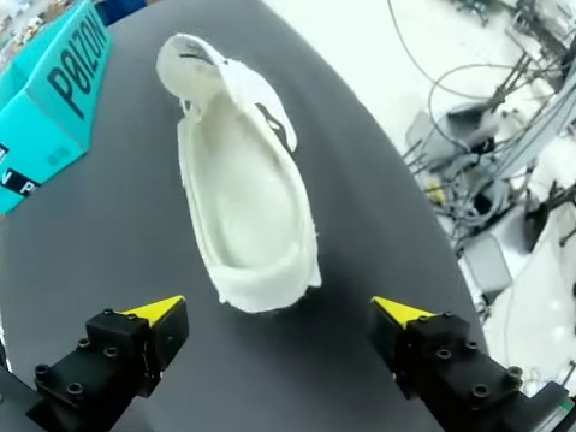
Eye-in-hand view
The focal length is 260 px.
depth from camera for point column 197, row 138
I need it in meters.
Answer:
0.178 meters
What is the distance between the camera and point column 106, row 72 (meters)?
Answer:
0.363 meters
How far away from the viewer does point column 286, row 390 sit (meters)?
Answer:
0.196 meters
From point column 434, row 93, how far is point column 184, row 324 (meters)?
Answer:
1.847 meters
